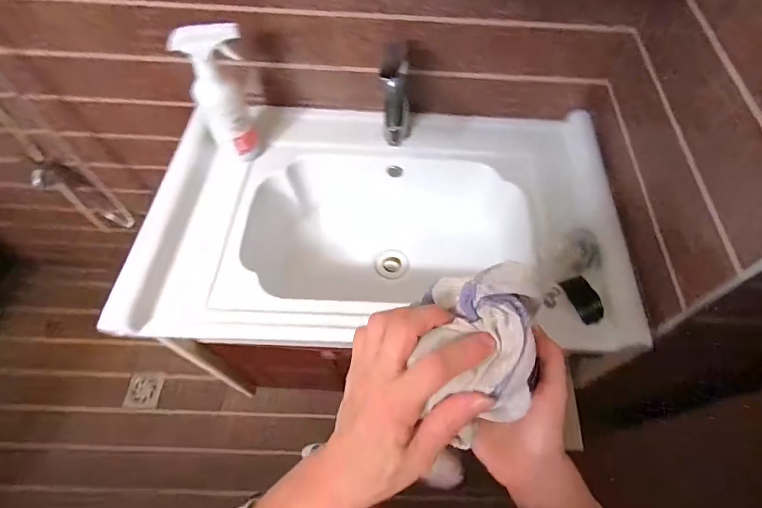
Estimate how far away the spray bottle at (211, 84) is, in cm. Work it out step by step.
Opposite edges: (218, 23), (243, 160)
Physical size: about 21.8 cm
Size in pixels = sqrt((243 - 218)^2 + (160 - 23)^2) = 139 px
Focal length: about 410 px
Depth = focal length * physical size / size in pixels = 410 * 21.8 / 139 = 64.3 cm
